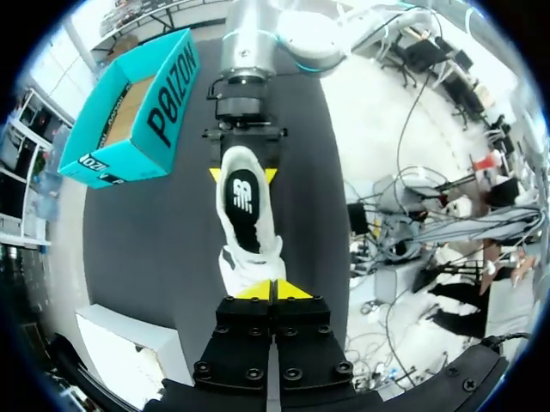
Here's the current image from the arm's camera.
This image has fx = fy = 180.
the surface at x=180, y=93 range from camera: 0.32 meters
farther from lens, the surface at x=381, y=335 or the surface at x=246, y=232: the surface at x=381, y=335
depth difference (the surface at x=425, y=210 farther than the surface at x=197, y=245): 0.55 meters
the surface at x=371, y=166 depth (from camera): 1.27 meters
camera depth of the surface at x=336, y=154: 0.38 meters
